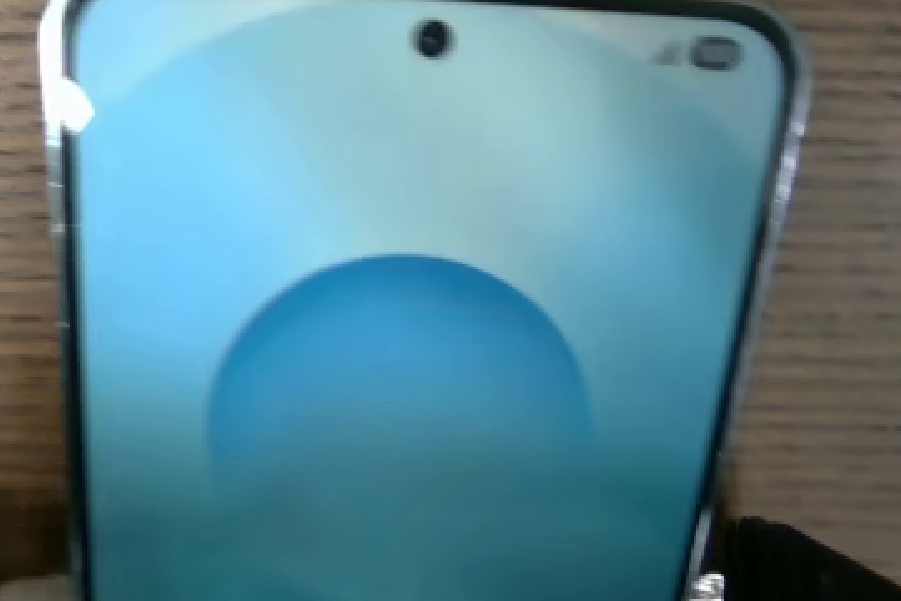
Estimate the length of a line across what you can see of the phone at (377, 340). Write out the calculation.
Actual size ≈ 7.0 cm
Edges: (63, 340), (745, 340)
Size in the image = 745 − 63 = 682 px
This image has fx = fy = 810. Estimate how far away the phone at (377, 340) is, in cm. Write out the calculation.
Depth = focal length × actual size / size in the image = 810 × 7.0 / 682 = 8.3 cm
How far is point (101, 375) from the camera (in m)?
0.08
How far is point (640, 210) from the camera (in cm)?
7.7
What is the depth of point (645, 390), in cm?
8.4
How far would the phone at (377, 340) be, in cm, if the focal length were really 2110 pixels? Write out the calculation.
Depth = focal length × actual size / size in the image = 2110 × 7.0 / 682 = 21.7 cm
